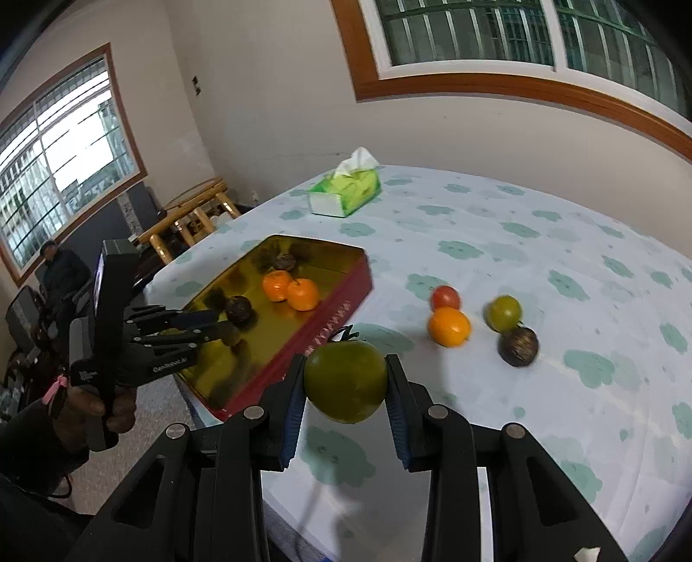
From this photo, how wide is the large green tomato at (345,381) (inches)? About 1.4 inches
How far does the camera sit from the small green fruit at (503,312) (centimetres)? About 22.1 centimetres
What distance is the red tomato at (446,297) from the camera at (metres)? About 0.250 metres
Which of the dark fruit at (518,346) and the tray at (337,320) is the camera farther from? The tray
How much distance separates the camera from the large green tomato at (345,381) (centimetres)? About 9.8 centimetres
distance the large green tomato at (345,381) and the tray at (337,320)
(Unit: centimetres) About 17.7 centimetres
